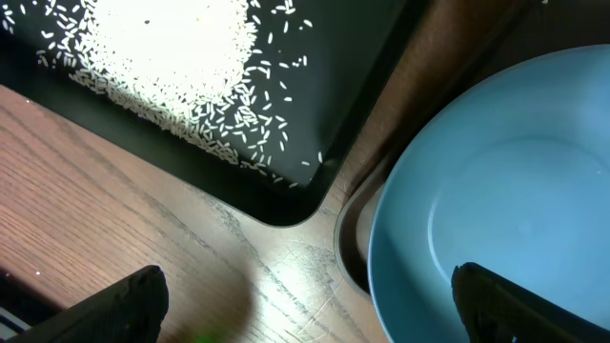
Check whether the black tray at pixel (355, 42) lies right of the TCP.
yep
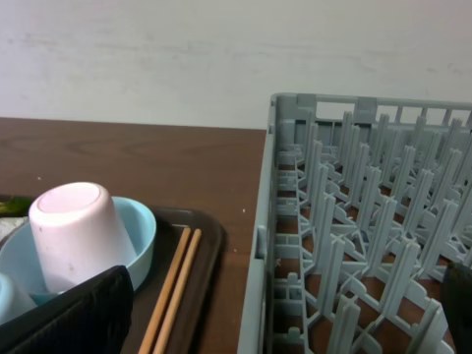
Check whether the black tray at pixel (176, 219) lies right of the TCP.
nope
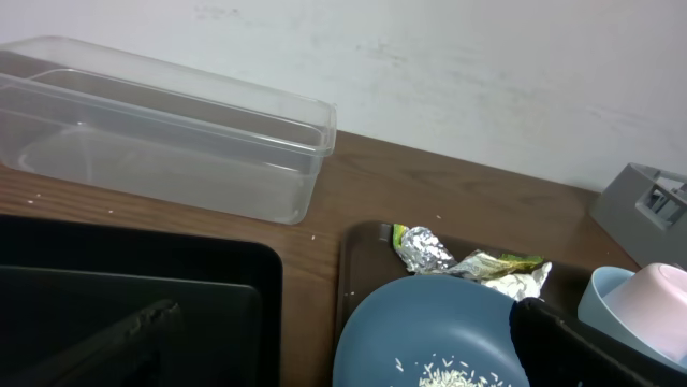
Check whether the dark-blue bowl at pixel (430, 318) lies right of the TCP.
yep
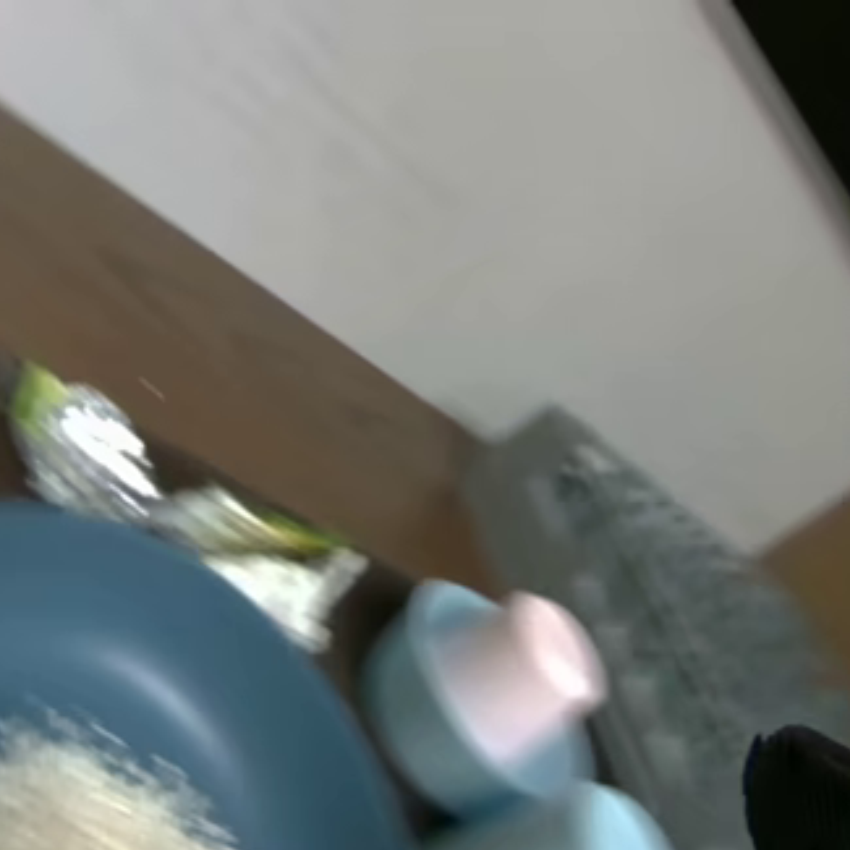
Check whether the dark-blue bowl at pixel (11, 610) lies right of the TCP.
nope
